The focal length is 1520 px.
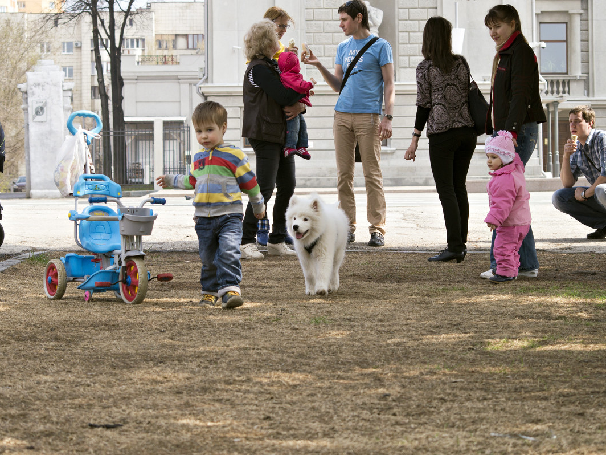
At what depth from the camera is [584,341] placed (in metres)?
7.38

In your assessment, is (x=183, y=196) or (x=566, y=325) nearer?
(x=566, y=325)

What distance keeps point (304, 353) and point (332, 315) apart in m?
1.95

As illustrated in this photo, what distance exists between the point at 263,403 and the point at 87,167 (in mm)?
14563

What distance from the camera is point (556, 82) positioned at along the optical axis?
74.3m

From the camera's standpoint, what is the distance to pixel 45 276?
413 inches

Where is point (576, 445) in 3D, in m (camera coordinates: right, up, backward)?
(0.82, -0.65, -4.58)

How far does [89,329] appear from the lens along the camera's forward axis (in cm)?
829

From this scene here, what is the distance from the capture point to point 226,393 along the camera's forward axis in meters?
5.76

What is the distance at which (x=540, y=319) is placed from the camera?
8567 millimetres

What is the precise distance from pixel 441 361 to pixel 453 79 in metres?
6.95

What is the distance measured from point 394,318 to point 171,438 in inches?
157

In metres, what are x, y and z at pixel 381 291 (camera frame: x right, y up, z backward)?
(0.55, -0.45, -10.69)

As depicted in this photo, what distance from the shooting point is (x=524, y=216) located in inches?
442

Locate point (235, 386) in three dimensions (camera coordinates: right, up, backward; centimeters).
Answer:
(-26, -62, -593)

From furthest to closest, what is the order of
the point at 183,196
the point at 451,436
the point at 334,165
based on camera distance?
the point at 334,165, the point at 183,196, the point at 451,436

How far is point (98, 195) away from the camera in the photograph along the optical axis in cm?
1077

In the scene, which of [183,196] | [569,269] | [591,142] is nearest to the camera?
[569,269]

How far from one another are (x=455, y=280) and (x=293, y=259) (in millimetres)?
3010

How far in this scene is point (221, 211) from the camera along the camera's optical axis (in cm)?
962

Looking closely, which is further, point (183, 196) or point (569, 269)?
point (183, 196)

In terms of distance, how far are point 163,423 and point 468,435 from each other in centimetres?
102

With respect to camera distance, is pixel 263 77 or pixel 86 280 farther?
pixel 263 77
